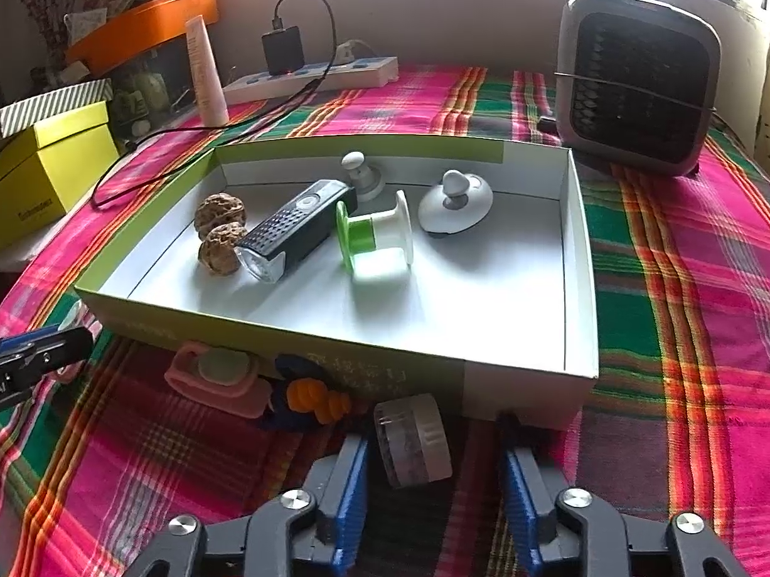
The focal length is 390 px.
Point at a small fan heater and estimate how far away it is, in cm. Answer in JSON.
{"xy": [637, 79], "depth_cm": 19.1}
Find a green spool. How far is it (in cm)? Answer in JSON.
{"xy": [366, 239], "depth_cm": 16.2}
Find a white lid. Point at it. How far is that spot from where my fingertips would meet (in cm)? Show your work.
Where the fingertips would meet: at (433, 435), depth ≈ 12.9 cm
White lid: at (411, 440), depth ≈ 10.5 cm
Ahead = object depth - fingertip depth = 10.5 - 12.9 = -2.4 cm
Right of the fingertips ≈ -0.6 cm
Down from the fingertips ≈ -0.5 cm
Straight-line distance = √(ahead² + right² + down²) = √((-2.4)² + (-0.6)² + (-0.5)²) = 2.5 cm
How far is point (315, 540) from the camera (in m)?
0.071
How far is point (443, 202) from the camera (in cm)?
18.1
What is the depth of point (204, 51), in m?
0.287
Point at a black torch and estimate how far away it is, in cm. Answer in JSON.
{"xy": [292, 227], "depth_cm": 16.8}
